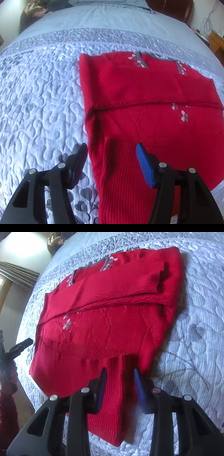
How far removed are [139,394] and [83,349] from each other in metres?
0.147

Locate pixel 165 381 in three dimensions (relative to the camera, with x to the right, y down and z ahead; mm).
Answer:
(65, 46, 112)

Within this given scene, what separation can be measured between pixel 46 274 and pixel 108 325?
0.851 metres

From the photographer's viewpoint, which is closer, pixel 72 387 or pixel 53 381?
pixel 72 387

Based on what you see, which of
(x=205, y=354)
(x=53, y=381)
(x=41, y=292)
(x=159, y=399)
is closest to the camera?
(x=159, y=399)

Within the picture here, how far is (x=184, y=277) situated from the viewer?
115 mm

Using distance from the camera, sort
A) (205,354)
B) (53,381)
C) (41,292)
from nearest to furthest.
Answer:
(205,354)
(53,381)
(41,292)

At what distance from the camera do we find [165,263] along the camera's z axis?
129 mm

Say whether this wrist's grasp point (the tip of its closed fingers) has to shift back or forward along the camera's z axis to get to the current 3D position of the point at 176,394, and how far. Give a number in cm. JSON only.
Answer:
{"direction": "back", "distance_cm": 2.8}

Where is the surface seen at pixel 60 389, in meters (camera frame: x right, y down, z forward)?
(-0.122, 0.105, 0.210)

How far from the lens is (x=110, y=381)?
14.9cm

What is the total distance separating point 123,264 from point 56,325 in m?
0.249

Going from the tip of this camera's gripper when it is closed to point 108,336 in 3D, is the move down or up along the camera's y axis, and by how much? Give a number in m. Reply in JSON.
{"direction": "up", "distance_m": 0.050}

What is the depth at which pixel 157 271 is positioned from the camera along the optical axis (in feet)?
0.444

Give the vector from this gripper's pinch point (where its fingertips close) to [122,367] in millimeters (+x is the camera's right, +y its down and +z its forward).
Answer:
(2, -7, 10)

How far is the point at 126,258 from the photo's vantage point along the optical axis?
194 mm

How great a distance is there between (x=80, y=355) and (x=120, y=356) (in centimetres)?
8.9

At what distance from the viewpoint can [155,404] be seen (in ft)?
0.206

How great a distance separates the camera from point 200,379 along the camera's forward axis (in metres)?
0.085

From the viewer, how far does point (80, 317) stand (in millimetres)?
231

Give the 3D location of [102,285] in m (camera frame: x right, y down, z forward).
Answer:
(-0.022, -0.131, 0.211)

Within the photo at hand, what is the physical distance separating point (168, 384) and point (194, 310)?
0.103 metres

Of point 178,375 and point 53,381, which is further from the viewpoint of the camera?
point 53,381

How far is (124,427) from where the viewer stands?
0.401 ft

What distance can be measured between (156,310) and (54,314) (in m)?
0.303

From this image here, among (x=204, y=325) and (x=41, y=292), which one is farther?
(x=41, y=292)

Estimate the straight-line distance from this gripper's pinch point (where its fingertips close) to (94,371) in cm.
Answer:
6.1
